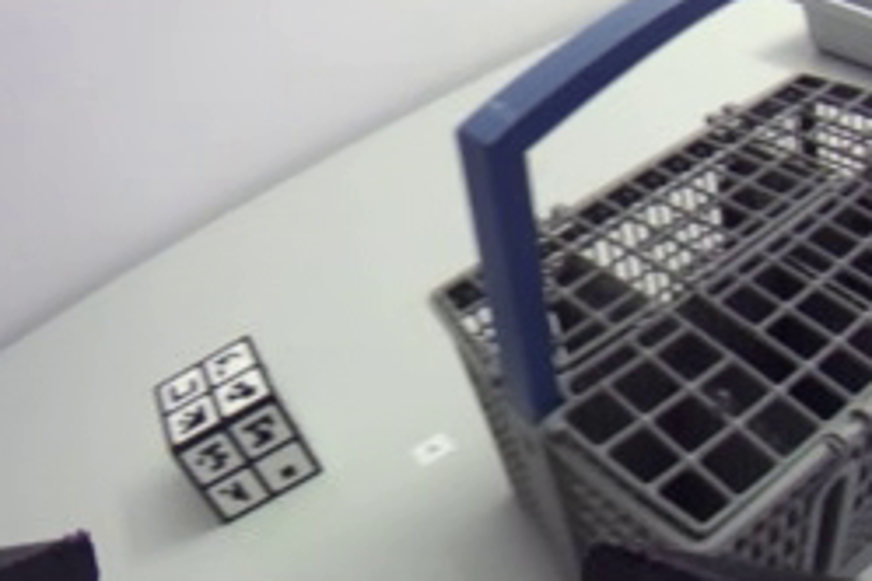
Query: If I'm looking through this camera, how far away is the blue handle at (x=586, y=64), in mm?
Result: Looks like 176 millimeters.
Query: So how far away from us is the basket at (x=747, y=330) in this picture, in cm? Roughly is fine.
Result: It's roughly 21 centimeters from the lens.
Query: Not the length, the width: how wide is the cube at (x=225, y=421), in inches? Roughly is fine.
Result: Somewhere near 2 inches.
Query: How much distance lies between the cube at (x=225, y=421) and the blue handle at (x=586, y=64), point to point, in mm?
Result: The distance is about 254 millimeters.
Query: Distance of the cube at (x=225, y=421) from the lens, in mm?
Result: Close to 379 millimeters.
